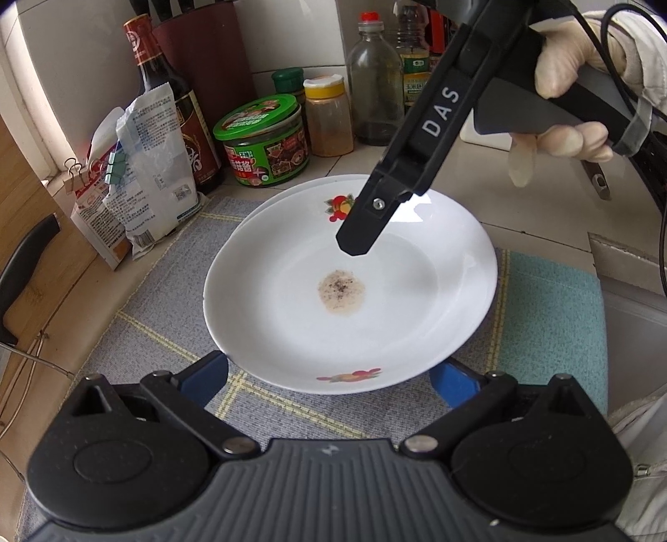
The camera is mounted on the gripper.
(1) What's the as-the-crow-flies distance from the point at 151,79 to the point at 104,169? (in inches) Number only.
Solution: 4.6
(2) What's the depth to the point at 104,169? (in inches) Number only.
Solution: 10.6
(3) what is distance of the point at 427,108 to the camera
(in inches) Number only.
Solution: 3.6
